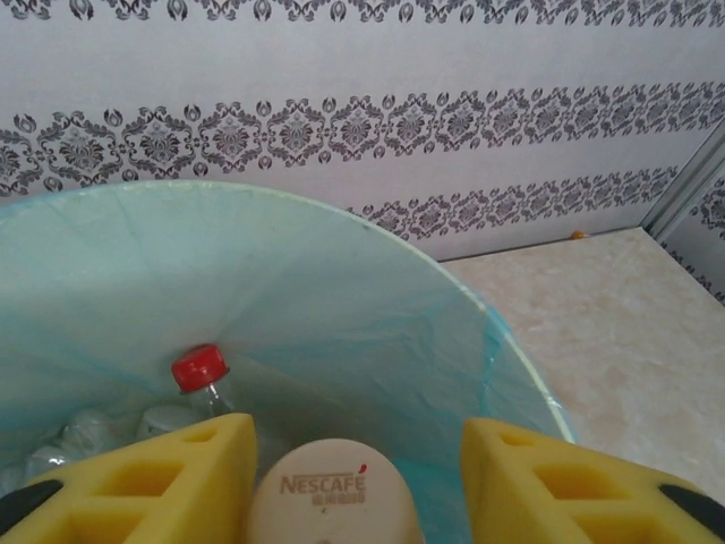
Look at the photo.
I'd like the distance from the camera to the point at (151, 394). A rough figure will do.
275 millimeters
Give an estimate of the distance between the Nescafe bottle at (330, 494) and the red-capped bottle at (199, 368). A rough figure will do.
207 millimeters
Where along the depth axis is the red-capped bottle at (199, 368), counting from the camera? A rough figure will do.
262 millimeters
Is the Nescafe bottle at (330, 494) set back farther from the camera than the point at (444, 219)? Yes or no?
No
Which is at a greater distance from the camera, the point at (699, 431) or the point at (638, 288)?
The point at (638, 288)
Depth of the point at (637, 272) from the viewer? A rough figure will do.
661 millimeters
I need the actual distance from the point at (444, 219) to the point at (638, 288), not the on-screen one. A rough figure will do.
311 millimeters
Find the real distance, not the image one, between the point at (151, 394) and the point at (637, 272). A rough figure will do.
675 millimeters
